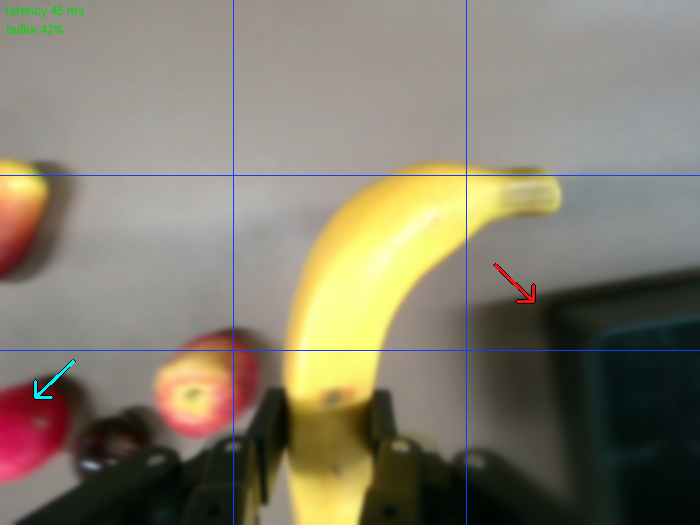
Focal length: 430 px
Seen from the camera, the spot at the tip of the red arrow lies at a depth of 33.3 cm.
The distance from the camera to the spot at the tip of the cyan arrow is 34.9 cm.
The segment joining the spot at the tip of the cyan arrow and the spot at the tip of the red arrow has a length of 41.4 cm.
